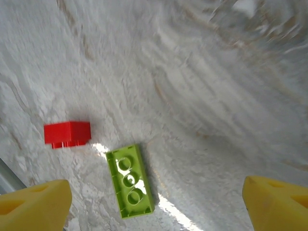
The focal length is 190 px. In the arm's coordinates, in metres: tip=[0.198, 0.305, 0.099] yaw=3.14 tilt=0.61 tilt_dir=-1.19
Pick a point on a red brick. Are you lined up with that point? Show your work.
Red brick: at (67, 133)
Going straight down, the gripper lands at: (179, 163)
Error right in the image ~ -0.098 m
Error up in the image ~ 0.030 m
Image right, in the arm's axes = (cos(yaw), sin(yaw)) = (cos(3.14), sin(3.14)) = (-1.000, 0.002)
Image up, in the arm's axes = (-sin(yaw), cos(yaw)) = (-0.002, -1.000)
Move = error right * image right + error up * image up = -0.098 * (-1.000, 0.002) + 0.030 * (-0.002, -1.000) = (0.098, -0.030) m
Target = tip + move = (0.198, 0.305) + (0.098, -0.030) = (0.296, 0.275) m
Distance to move = sqrt(0.098**2 + (-0.030)**2) = 0.102 m
Lined up (within 0.02 m)? 0.102 >= 0.02, so no
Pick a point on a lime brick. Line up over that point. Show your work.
Lime brick: at (130, 180)
Going straight down, the gripper lands at: (179, 163)
Error right in the image ~ -0.047 m
Error up in the image ~ -0.015 m
Image right, in the arm's axes = (cos(yaw), sin(yaw)) = (cos(3.14), sin(3.14)) = (-1.000, 0.002)
Image up, in the arm's axes = (-sin(yaw), cos(yaw)) = (-0.002, -1.000)
Move = error right * image right + error up * image up = -0.047 * (-1.000, 0.002) + (-0.015) * (-0.002, -1.000) = (0.047, 0.015) m
Target = tip + move = (0.198, 0.305) + (0.047, 0.015) = (0.245, 0.320) m
Distance to move = sqrt(0.047**2 + 0.015**2) = 0.049 m
Lined up before the move (within 0.02 m)? 0.049 >= 0.02, so no
